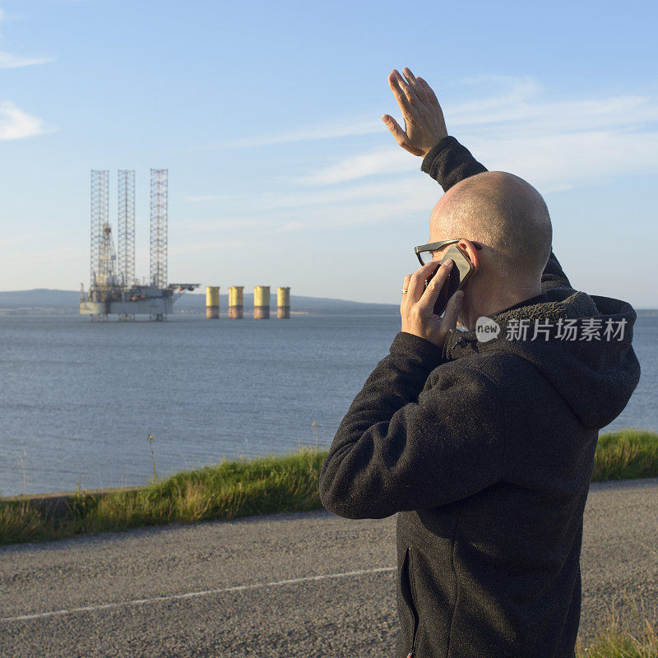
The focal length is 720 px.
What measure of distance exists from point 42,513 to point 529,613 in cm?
589

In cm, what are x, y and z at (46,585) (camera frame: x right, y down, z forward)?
(-191, 173, 485)

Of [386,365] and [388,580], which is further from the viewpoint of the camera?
[388,580]

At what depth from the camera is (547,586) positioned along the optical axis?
1509 millimetres

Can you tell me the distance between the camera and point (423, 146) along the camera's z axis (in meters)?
2.18

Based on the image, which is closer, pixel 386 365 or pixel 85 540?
pixel 386 365

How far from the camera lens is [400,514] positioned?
1.61 metres

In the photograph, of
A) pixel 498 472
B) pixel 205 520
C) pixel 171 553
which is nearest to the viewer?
pixel 498 472

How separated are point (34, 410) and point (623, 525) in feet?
96.7

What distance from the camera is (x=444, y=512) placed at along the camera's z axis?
1.44 metres

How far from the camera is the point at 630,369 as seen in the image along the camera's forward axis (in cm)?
154

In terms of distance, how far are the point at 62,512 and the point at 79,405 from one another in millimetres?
29560

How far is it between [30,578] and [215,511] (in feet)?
6.46

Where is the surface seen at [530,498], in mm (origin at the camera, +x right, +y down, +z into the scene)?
(401, 338, 1430)

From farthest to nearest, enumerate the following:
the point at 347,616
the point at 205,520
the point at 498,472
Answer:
the point at 205,520 → the point at 347,616 → the point at 498,472

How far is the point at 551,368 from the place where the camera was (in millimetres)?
1343

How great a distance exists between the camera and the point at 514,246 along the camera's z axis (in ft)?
4.84

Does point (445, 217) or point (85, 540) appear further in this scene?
point (85, 540)

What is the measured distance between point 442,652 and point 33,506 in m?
5.85

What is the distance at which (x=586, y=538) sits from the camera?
18.9 ft

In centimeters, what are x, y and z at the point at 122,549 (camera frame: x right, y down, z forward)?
(-165, 176, 573)

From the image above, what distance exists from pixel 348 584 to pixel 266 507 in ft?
7.30

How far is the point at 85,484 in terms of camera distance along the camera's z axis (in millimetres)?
15477
